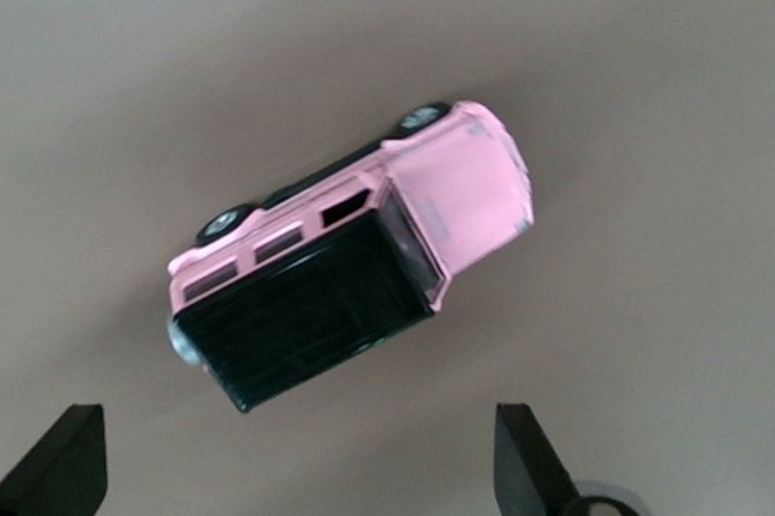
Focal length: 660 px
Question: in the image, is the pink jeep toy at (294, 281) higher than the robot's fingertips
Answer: yes

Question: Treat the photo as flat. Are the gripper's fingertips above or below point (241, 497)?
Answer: above

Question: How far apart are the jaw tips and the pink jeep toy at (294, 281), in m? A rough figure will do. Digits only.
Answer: 0.05

